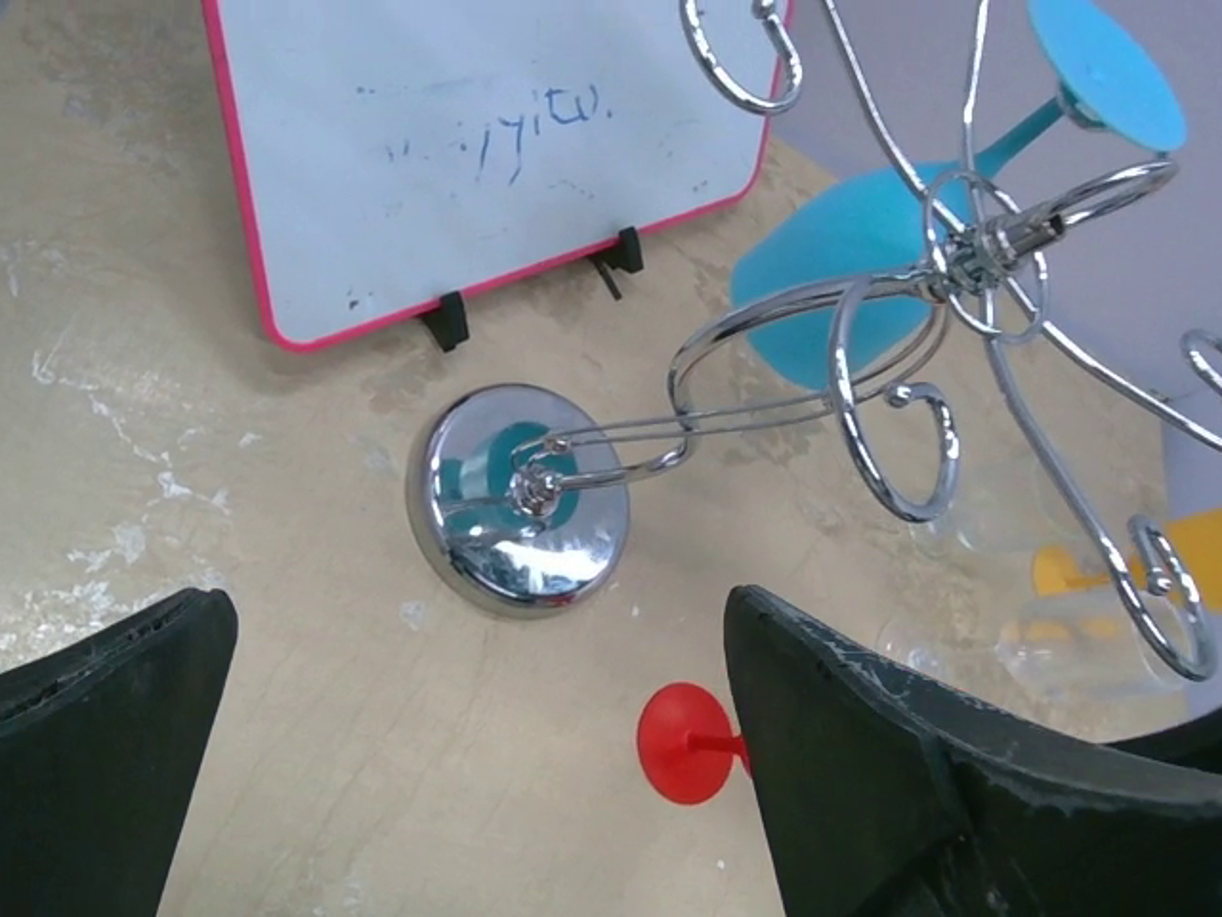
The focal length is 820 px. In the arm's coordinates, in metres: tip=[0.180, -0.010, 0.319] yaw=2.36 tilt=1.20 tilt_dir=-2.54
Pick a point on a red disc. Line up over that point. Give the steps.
Red disc: pixel (688, 772)
Spot straight below the gripper: (234, 696)
Gap right in the image ≈ 0.278 m
Gap up in the image ≈ -0.039 m
Image right, in the arm's axes = (cos(yaw), sin(yaw)) = (cos(2.36), sin(2.36)) = (-0.710, 0.704)
Image up, in the arm's axes = (-sin(yaw), cos(yaw)) = (-0.704, -0.710)
Move = gap right × image right + gap up × image up = 0.278 × (-0.710, 0.704) + (-0.039) × (-0.704, -0.710) = (-0.170, 0.223) m
Goal = tip + move = (0.180, -0.010) + (-0.170, 0.223) = (0.010, 0.213) m
Distance to move = √((-0.170)² + 0.223²) = 0.280 m
Lined up before the move (within 0.02 m)? 0.280 ≥ 0.02, so no
